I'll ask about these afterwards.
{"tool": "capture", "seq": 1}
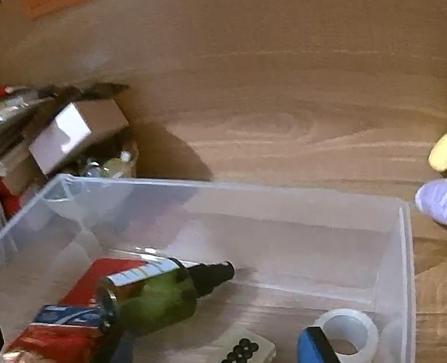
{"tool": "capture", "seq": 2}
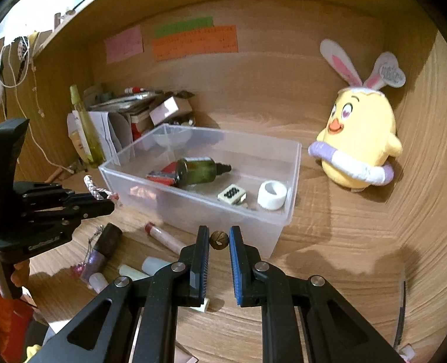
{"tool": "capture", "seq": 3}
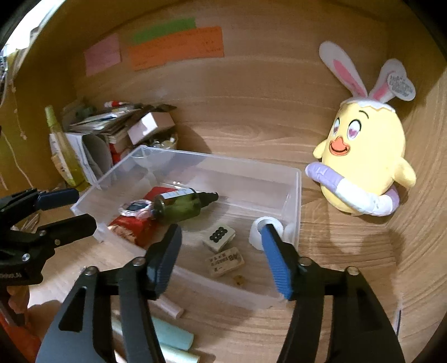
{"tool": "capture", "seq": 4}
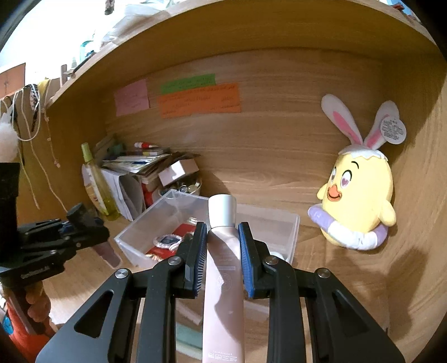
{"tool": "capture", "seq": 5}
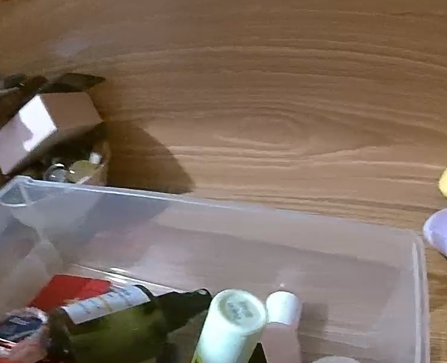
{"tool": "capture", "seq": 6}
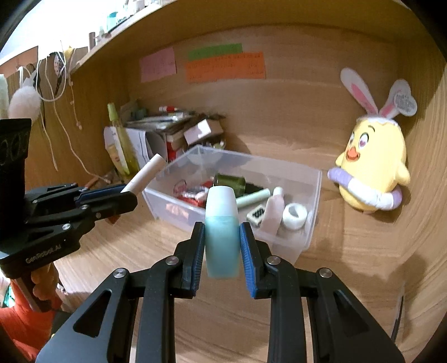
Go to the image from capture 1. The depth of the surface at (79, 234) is 29 centimeters.
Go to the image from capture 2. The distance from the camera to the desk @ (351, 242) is 19 centimeters.
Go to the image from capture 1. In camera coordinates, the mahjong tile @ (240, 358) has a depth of 17 centimeters.
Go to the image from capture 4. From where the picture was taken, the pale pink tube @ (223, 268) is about 10 centimeters away.
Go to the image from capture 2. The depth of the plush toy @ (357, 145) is 20 centimeters.
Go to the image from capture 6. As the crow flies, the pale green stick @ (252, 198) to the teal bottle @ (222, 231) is 20 centimeters.
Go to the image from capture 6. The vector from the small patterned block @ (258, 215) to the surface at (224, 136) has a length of 26 centimeters.
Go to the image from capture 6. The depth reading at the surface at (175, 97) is 44 centimeters.
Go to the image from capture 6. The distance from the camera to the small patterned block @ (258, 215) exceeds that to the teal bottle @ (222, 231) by 15 centimeters.
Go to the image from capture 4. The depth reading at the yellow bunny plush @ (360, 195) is 19 centimeters.
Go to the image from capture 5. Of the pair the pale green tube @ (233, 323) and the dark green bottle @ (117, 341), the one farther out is the dark green bottle.
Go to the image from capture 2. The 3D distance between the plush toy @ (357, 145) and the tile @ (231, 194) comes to 20 centimeters.
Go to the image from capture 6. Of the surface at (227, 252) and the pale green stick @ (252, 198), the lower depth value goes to the surface at (227, 252).
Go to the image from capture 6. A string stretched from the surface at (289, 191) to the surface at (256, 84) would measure 25 centimeters.
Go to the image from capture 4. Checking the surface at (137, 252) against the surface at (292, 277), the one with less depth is the surface at (292, 277).
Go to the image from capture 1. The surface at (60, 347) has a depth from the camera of 18 centimeters.
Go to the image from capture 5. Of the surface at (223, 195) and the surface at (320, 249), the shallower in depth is the surface at (320, 249).
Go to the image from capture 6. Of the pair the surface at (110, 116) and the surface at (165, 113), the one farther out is the surface at (165, 113).
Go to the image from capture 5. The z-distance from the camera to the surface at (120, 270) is 24 centimeters.
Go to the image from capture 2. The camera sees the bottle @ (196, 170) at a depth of 26 centimeters.
